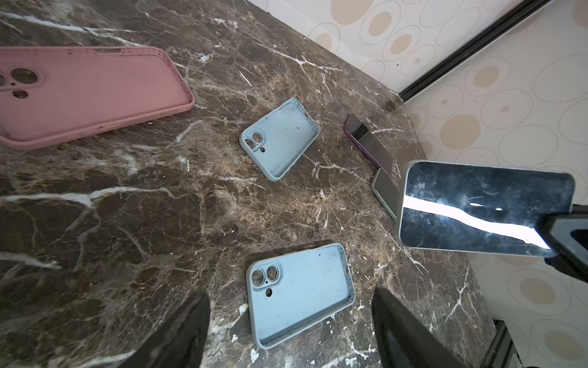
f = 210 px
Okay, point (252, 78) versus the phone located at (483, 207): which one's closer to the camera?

The phone located at (483, 207)

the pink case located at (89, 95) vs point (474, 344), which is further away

Point (474, 344)

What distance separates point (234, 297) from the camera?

0.199 meters

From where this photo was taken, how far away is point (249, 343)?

0.193 meters

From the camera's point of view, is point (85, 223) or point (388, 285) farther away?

Point (388, 285)

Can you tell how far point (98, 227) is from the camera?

0.160 meters

